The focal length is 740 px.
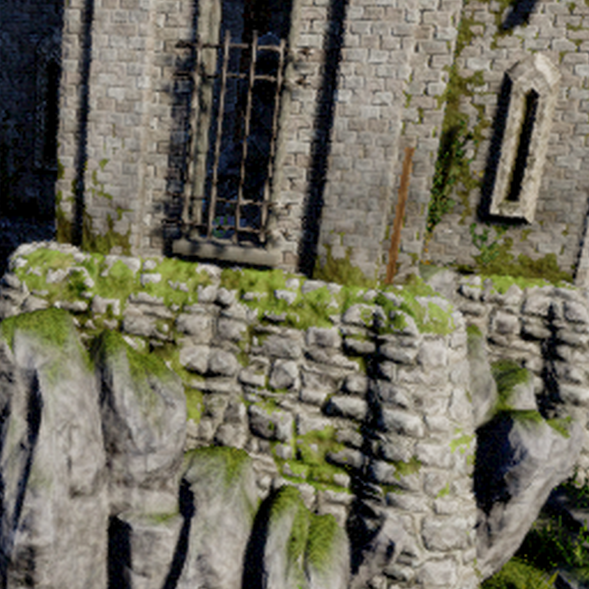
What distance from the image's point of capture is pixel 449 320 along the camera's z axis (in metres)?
11.1

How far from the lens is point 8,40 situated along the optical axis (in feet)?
48.6

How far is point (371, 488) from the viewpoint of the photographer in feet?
35.8

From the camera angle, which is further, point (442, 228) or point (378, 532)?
point (442, 228)

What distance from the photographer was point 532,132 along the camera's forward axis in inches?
544

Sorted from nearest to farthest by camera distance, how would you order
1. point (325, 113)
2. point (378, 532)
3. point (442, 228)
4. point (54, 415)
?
point (54, 415) < point (378, 532) < point (325, 113) < point (442, 228)

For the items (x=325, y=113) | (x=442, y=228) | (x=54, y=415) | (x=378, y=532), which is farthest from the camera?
(x=442, y=228)

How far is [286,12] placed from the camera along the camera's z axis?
37.1 ft

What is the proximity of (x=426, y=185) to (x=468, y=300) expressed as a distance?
352 cm

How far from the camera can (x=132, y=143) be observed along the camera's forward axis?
11568 millimetres

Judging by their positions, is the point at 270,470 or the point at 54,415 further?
the point at 270,470

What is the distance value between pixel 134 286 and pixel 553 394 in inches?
301

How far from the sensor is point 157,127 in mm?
11706

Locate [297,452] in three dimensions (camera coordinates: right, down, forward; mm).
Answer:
(6, 2447, 11258)

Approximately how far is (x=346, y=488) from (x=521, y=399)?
320cm

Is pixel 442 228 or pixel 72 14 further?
pixel 442 228

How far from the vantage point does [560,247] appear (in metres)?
14.2

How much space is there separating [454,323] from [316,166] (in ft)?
10.2

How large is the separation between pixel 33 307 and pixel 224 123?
9395mm

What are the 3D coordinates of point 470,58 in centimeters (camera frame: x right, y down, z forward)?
(299, -409, 1389)

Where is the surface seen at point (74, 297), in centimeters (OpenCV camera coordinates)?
(-362, 7, 1167)

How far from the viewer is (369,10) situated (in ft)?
35.7

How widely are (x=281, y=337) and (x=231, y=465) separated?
2.13 m
